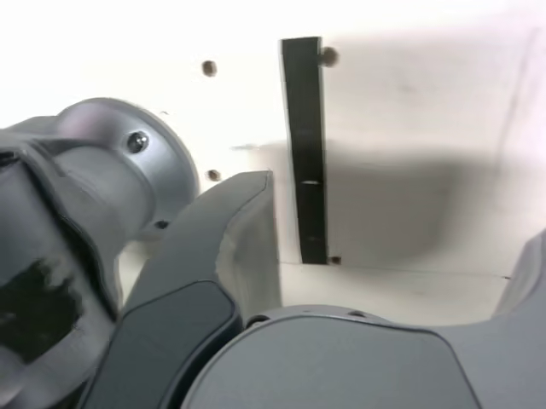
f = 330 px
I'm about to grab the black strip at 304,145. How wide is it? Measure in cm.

2.0 centimeters.

